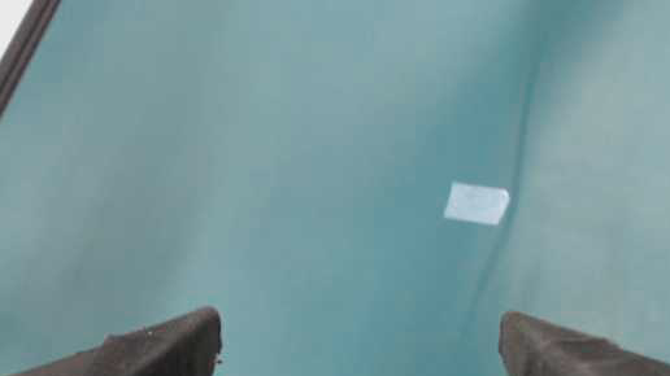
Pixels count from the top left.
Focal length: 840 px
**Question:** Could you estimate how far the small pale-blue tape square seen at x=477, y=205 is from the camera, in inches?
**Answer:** 15.0 in

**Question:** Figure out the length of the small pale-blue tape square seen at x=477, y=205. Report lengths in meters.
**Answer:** 0.027 m

